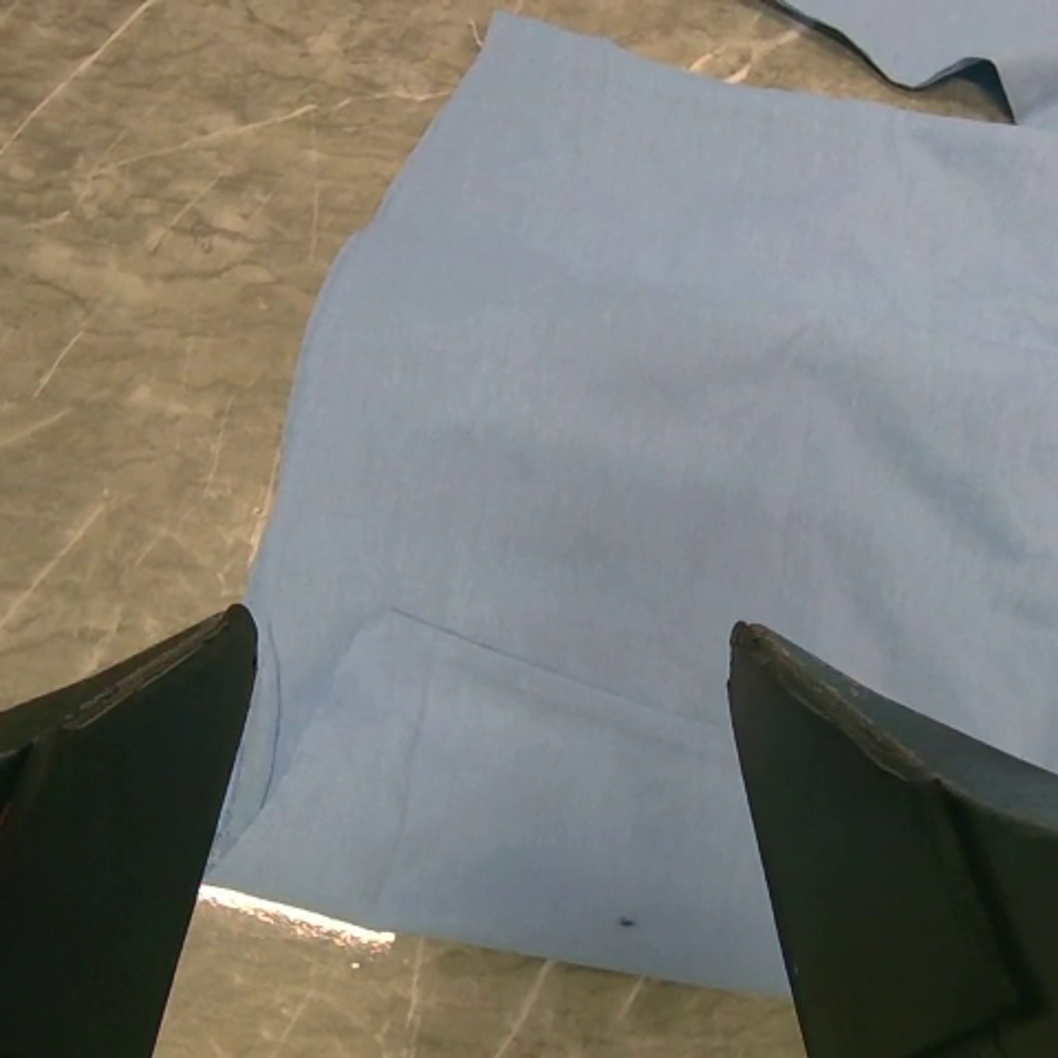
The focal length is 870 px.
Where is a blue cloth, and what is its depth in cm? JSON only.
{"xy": [682, 353], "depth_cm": 33.6}
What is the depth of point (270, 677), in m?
0.311
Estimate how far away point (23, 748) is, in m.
0.086
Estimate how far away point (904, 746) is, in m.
0.090
